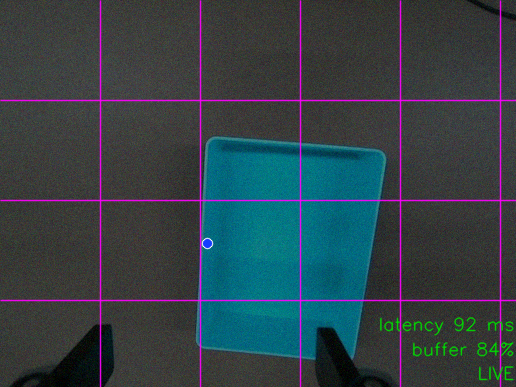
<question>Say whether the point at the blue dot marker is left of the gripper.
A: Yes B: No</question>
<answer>A</answer>
